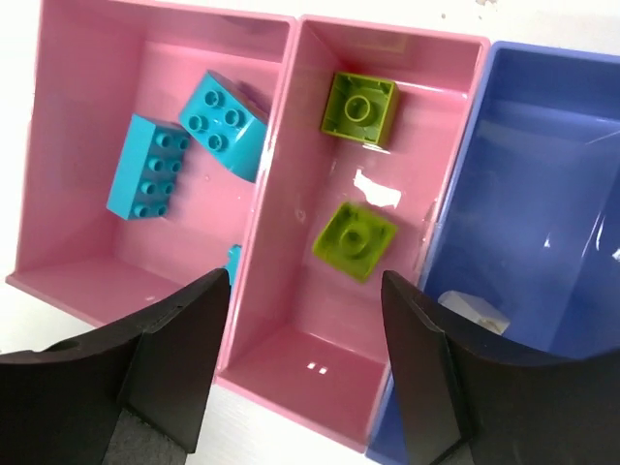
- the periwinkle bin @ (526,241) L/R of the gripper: right
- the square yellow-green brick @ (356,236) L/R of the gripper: right
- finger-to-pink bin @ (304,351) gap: 3 inches
